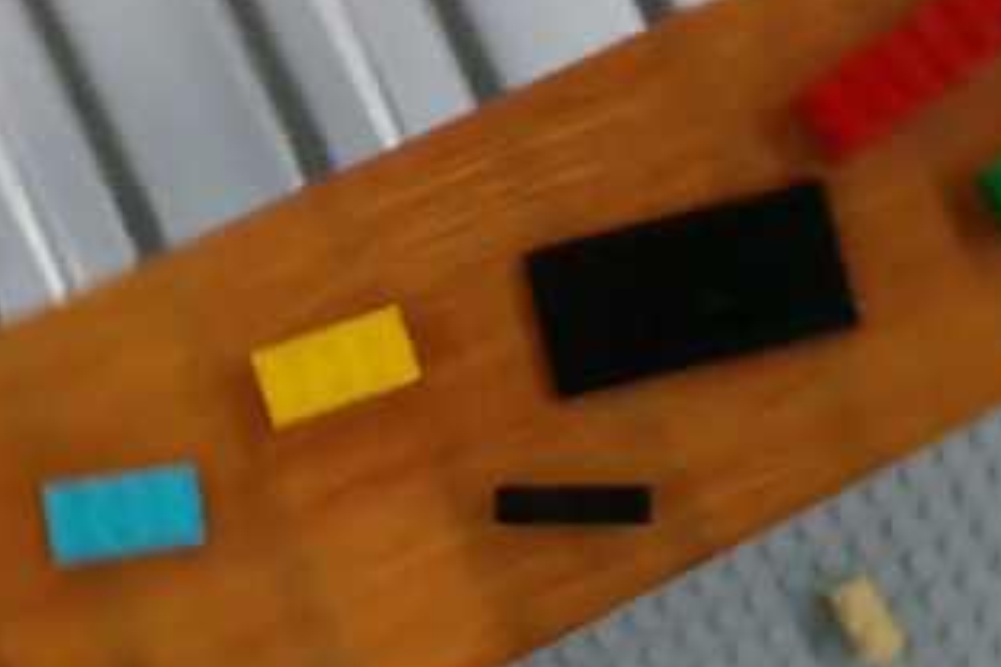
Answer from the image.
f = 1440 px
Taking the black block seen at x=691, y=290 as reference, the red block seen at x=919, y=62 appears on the right side in the photo.
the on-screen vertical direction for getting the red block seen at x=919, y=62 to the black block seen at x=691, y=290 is down
